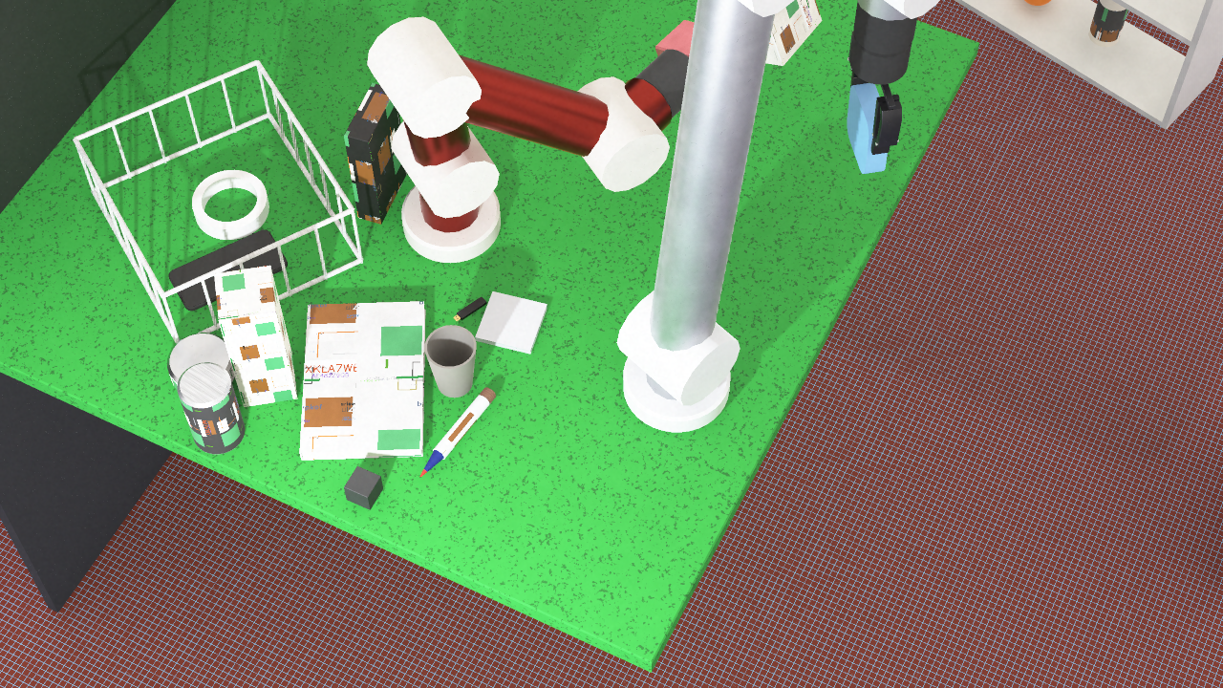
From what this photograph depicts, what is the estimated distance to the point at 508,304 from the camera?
2681mm

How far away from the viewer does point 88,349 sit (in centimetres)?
265.3

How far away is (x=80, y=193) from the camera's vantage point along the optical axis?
279.1 cm

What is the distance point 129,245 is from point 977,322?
1681 millimetres

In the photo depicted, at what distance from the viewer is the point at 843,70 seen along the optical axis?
2912 millimetres

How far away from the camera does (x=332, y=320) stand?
104.50 inches

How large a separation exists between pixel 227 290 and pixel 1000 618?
1.555m

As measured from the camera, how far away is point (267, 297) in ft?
8.051

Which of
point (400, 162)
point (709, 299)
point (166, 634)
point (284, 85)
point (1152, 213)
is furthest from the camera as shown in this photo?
point (1152, 213)

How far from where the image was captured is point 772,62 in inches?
109.60

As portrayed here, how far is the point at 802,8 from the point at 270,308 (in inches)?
33.88

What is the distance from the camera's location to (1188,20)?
3.793 metres

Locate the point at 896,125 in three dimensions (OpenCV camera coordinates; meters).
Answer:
(0.340, -0.261, 2.415)

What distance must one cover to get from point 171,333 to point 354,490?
36.2 centimetres

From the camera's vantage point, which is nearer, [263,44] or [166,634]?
[263,44]

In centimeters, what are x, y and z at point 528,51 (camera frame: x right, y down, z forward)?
(-12.0, -42.4, 293.1)

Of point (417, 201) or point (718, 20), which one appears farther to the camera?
point (417, 201)
